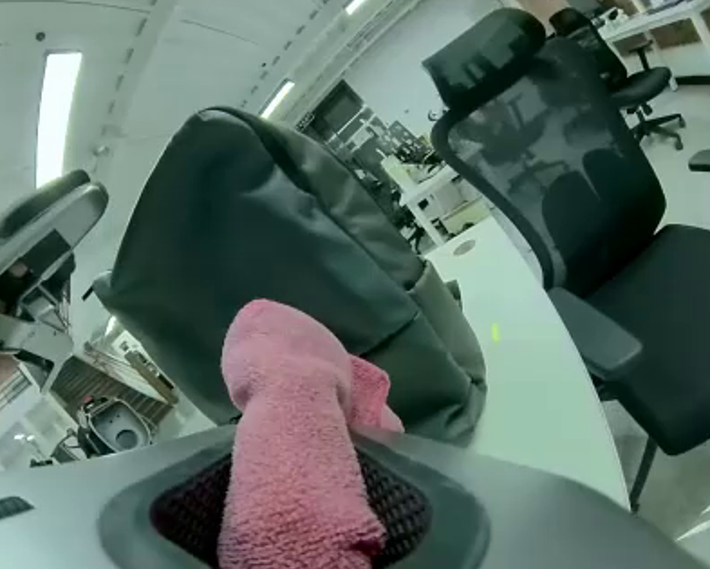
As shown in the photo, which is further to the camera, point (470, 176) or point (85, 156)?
point (85, 156)

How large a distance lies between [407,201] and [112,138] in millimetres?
2393

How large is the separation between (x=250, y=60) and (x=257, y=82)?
0.529 meters

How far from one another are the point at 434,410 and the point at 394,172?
5.624ft

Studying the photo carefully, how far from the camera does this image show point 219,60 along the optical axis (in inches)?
82.85

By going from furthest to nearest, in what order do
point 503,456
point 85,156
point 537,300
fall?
point 85,156 → point 537,300 → point 503,456

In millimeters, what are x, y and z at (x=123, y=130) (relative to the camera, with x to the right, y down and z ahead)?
(-1854, -1335, 1587)

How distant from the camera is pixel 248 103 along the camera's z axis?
3.225 m

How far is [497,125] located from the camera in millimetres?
614

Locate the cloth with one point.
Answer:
(293,463)

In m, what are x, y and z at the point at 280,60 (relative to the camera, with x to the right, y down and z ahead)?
(-0.812, -2.912, 2.868)

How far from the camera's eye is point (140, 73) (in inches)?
51.23

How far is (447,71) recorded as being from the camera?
57.0 centimetres

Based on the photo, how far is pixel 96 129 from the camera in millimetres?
1486

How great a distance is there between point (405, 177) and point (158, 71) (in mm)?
2268

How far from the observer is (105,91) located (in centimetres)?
128.4

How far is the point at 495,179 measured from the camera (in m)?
0.638

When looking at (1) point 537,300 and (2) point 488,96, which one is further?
(2) point 488,96

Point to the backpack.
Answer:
(268,246)
